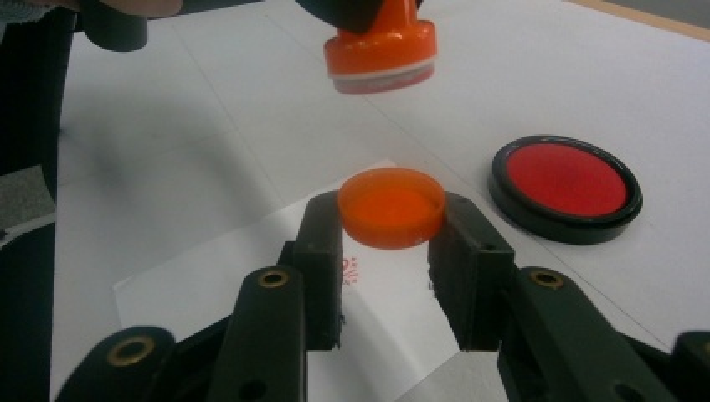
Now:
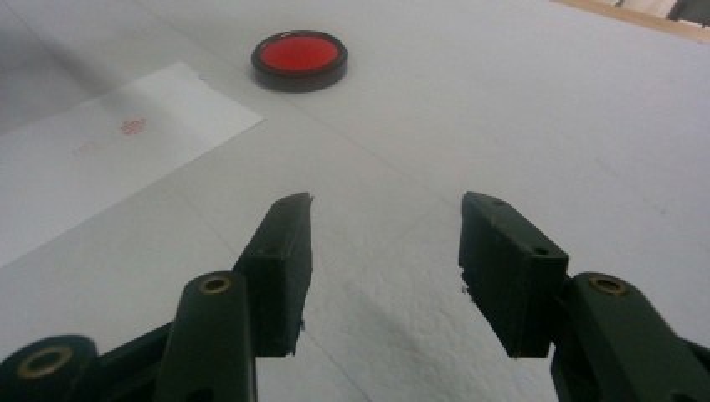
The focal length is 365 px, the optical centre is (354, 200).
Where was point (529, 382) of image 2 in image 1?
out of view
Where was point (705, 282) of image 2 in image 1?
out of view
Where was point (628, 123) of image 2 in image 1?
out of view
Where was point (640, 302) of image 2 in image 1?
on the gripper
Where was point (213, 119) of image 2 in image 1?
hidden
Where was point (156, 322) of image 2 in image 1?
out of view
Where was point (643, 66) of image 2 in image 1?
out of view
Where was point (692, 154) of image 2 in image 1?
out of view
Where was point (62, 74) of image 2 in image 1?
[247, 158]
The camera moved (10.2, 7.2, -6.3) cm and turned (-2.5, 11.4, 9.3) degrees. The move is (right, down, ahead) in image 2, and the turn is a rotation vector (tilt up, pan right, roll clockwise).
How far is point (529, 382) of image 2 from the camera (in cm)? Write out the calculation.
Same point in image 1: out of view, so can't triangulate
Depth ≈ 12.5 cm
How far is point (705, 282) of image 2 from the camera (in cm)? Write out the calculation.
Same point in image 1: out of view, so can't triangulate
Depth ≈ 15.1 cm
